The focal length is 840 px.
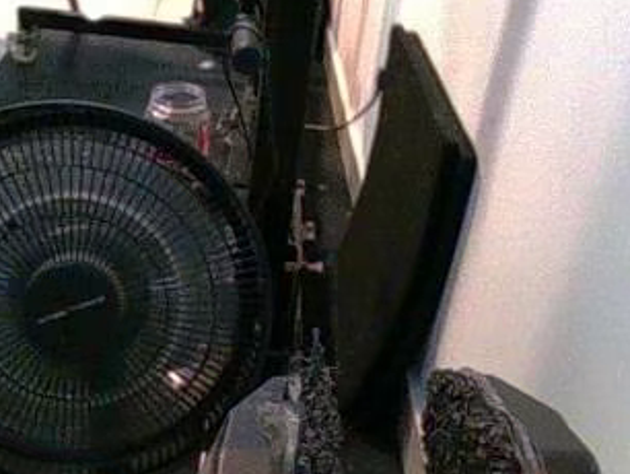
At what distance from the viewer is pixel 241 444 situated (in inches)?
3.40

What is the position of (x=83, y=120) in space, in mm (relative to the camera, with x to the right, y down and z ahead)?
(-185, -92, 676)

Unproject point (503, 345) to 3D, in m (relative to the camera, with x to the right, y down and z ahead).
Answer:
(0.193, 0.111, 0.852)

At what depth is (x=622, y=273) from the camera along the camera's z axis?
629 millimetres

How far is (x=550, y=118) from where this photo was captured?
2.598ft

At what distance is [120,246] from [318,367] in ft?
2.04

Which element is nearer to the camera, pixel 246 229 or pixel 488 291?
pixel 246 229

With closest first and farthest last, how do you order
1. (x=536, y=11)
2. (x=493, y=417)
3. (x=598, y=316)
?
(x=493, y=417) → (x=598, y=316) → (x=536, y=11)

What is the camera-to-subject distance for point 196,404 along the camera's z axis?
0.72 m

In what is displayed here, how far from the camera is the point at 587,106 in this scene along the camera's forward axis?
71.6 centimetres

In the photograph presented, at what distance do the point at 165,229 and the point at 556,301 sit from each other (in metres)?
0.35

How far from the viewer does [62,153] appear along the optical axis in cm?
68.3

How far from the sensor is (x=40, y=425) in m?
0.71

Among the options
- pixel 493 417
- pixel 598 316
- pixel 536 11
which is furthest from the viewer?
pixel 536 11

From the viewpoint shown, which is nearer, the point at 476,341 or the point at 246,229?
the point at 246,229

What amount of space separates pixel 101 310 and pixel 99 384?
69 millimetres

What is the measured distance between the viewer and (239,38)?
0.85 metres

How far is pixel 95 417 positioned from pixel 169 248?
16.3cm

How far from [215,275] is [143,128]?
0.14m

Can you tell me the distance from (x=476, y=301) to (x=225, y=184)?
14.67 inches

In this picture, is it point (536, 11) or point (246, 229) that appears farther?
point (536, 11)

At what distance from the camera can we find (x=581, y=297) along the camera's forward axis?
690 millimetres

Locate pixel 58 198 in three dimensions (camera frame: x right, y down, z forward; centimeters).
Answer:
(-21.0, -3.1, 68.8)
